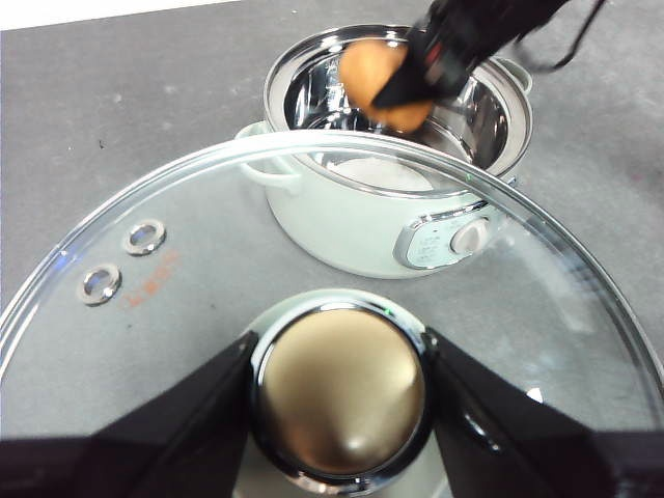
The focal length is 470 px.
[INFO] closest between pixel (210, 117) and pixel (420, 244): Pixel (420, 244)
[INFO] sensor-to-pixel (66, 343) distance: 40.7 cm
[INFO] range to pixel (387, 366): 10.4 cm
[INFO] pixel (233, 142) observed depth: 18.8 cm
[INFO] more distant: pixel (285, 203) or pixel (527, 156): Pixel (527, 156)
[INFO] measured distance pixel (66, 343) to pixel (285, 203): 22.3 cm
